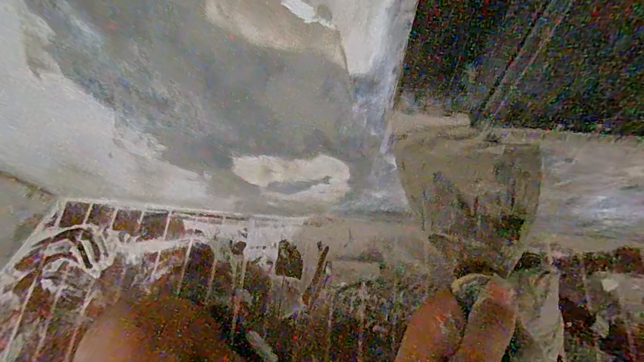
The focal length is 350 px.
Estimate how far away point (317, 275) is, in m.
0.437
